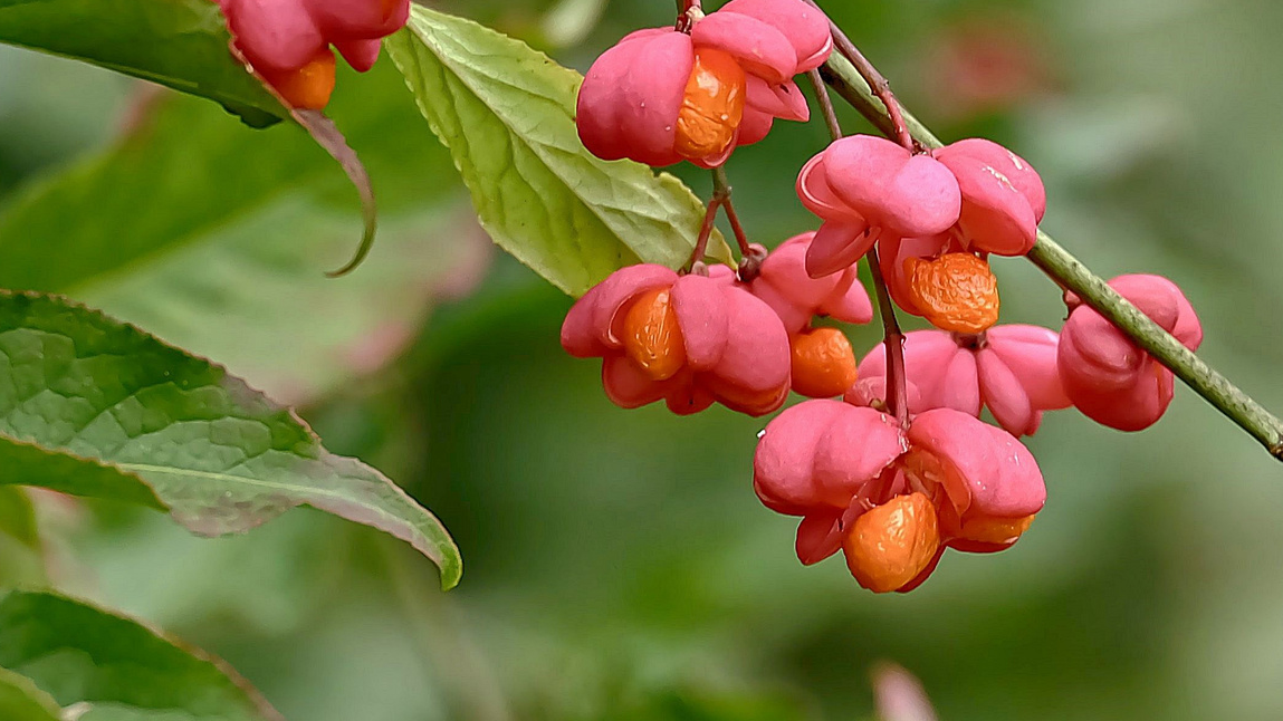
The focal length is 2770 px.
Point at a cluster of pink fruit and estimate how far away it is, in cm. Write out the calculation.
Pixel: (766, 311)
Edges: (605, 56), (1045, 496)
Apparent span = √((1045 − 605)² + (496 − 56)²) = 622 px
Physical span ≈ 3.0 cm
Depth = focal length × physical span ÷ apparent span = 2770 × 3.0 ÷ 622 = 13.4 cm
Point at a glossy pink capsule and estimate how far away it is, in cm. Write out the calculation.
Pixel: (681, 342)
Edges: (566, 315), (788, 367)
Apparent span = √((788 − 566)² + (367 − 315)²) = 228 px
Physical span ≈ 1.1 cm
Depth = focal length × physical span ÷ apparent span = 2770 × 1.1 ÷ 228 = 13.4 cm
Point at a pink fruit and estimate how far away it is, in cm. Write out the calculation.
Pixel: (892, 473)
Edges: (752, 473), (1041, 502)
Apparent span = √((1041 − 752)² + (502 − 473)²) = 290 px
Physical span ≈ 1.4 cm
Depth = focal length × physical span ÷ apparent span = 2770 × 1.4 ÷ 290 = 13.4 cm
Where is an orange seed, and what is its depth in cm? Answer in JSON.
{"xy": [711, 106], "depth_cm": 12.8}
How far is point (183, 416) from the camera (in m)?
0.13
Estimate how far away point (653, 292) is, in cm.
13.7
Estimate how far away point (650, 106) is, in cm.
12.7
